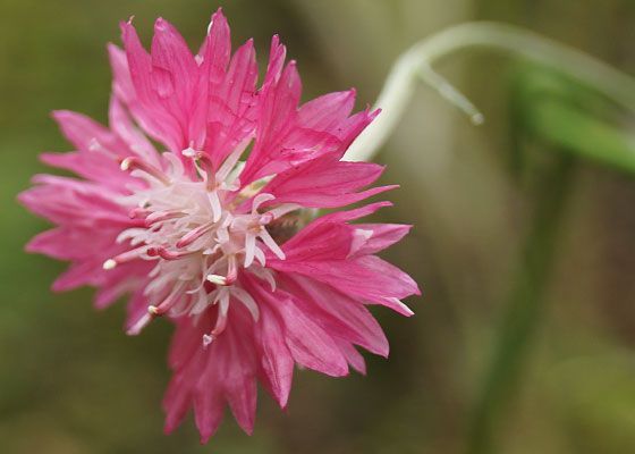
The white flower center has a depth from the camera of ten centimetres.
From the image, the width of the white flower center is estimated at two centimetres.
